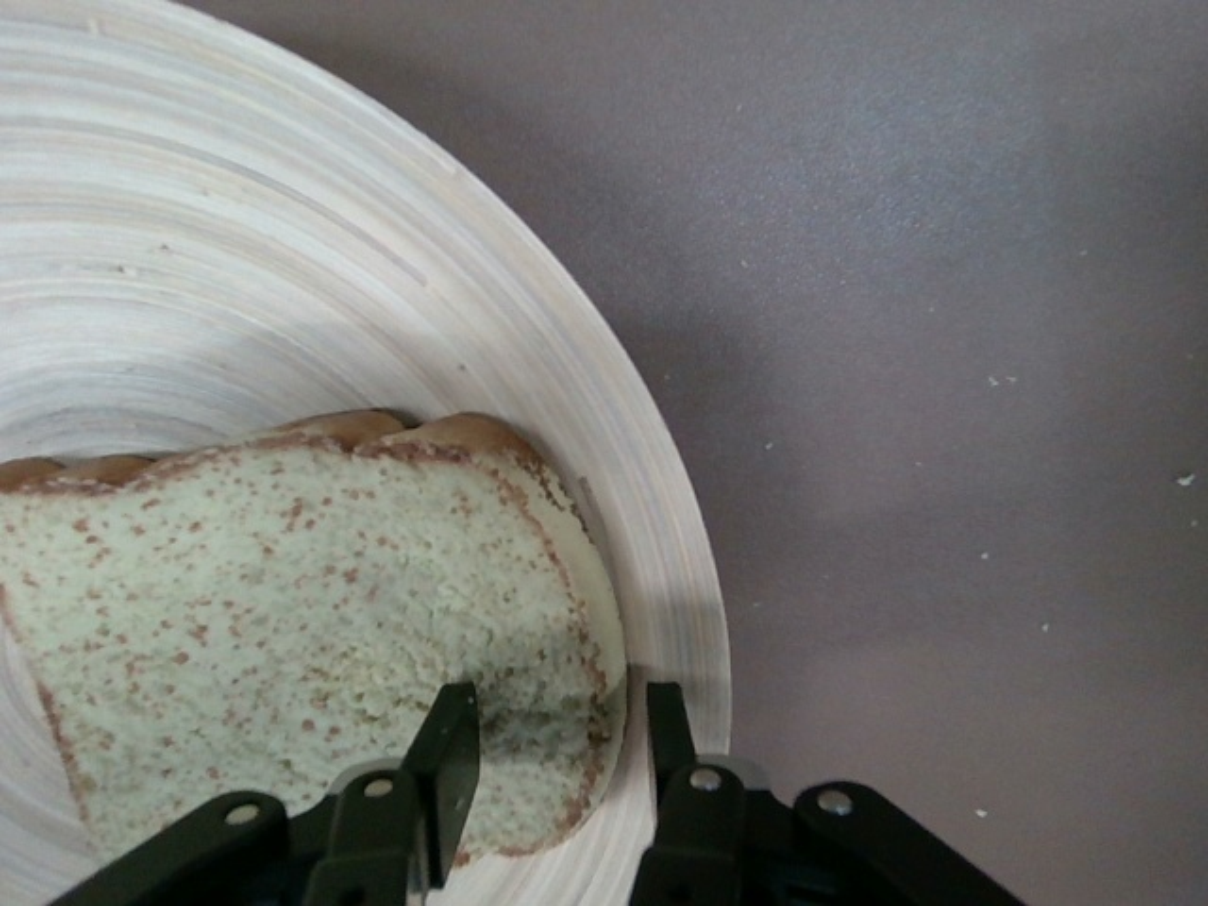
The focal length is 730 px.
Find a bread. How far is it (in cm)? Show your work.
Pixel: (240, 614)
Edge pixels: (16, 638), (620, 632)
Size in the image = √((620 − 16)² + (638 − 632)²) = 604 px
Real size ≈ 14.3 cm
Distance from the camera = focal length × real size ÷ size in the image = 730 × 14.3 ÷ 604 = 17.3 cm
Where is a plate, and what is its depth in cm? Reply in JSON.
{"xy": [240, 250], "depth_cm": 15.8}
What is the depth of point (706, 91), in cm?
17.4
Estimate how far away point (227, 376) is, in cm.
17.5
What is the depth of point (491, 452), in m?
0.15
